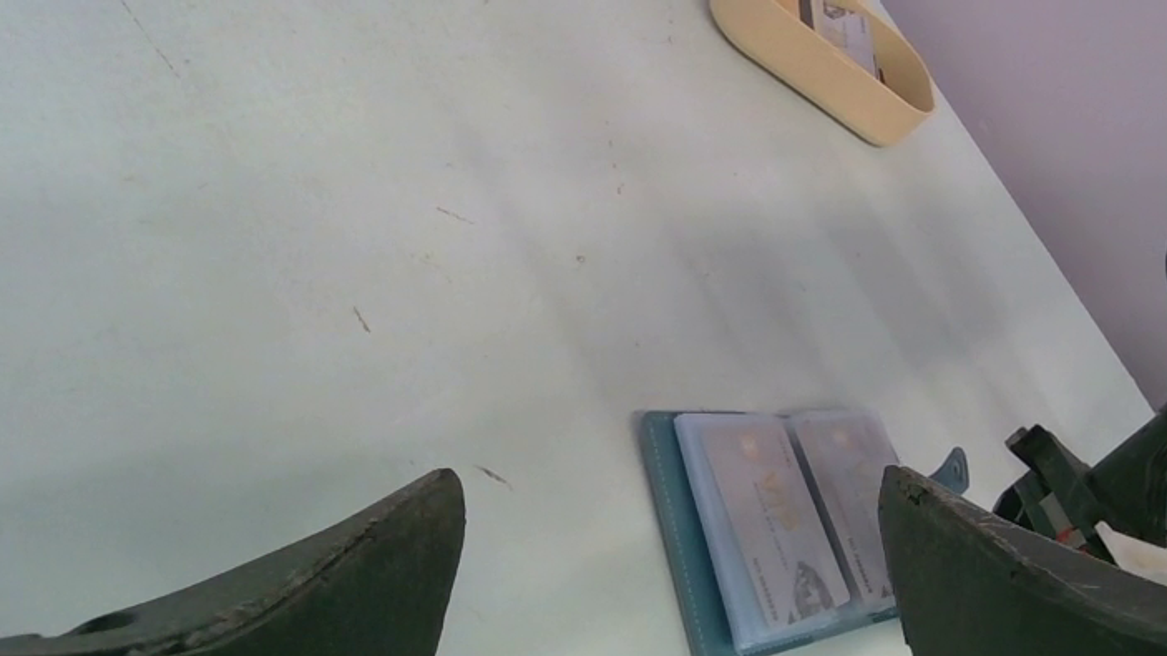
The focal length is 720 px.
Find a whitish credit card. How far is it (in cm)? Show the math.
Pixel: (789, 557)
Opposite edges: (739, 423), (810, 615)
Span in pixels = √((810 - 739)² + (615 - 423)²) = 205 px
True span ≈ 8.5 cm
Depth = focal length × true span / span in pixels = 720 × 8.5 / 205 = 29.9 cm
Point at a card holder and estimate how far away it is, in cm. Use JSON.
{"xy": [716, 655], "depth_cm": 26.3}
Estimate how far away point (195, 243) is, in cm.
22.8
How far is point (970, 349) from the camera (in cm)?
49.0
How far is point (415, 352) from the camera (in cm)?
25.5
